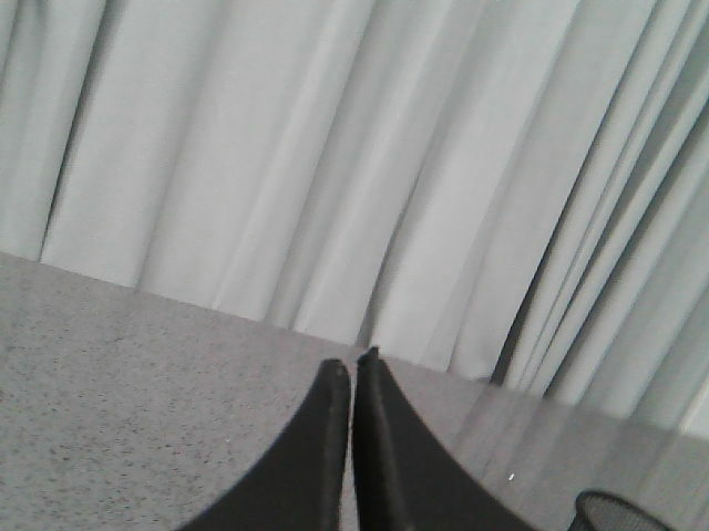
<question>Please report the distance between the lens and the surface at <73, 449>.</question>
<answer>38.1 centimetres.</answer>
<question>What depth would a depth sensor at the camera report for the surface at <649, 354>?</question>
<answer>Somewhere near 90.5 centimetres.</answer>
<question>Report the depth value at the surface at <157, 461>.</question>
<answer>It's 40.3 centimetres away.</answer>
